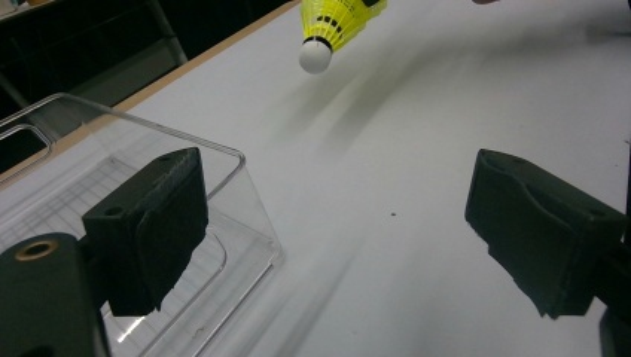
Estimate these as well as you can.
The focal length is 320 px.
1. Can you measure pixel (x=469, y=112) to the shuttlecock at pixel (x=332, y=29)? [millimetres] Reply in plain English.
It's about 135 mm.
2. Estimate how far pixel (x=213, y=290) lies from pixel (x=393, y=204) in the physical scene. [millimetres] Reply in plain English.
Looks like 126 mm.
3. Checking: how far is the shuttlecock at pixel (x=332, y=29) from my camera right now? [millimetres] Reply in plain English.
Close to 273 mm.
4. Which is the more distant of pixel (x=262, y=211) and pixel (x=155, y=109)? Reply in plain English.
Pixel (x=155, y=109) lies farther out.
5. Report the depth value at pixel (x=494, y=304). [millimetres] Reply in plain English.
155 mm, roughly.
6. Pixel (x=601, y=20) or pixel (x=469, y=112), which one's closer? Reply in plain English.
Pixel (x=469, y=112).
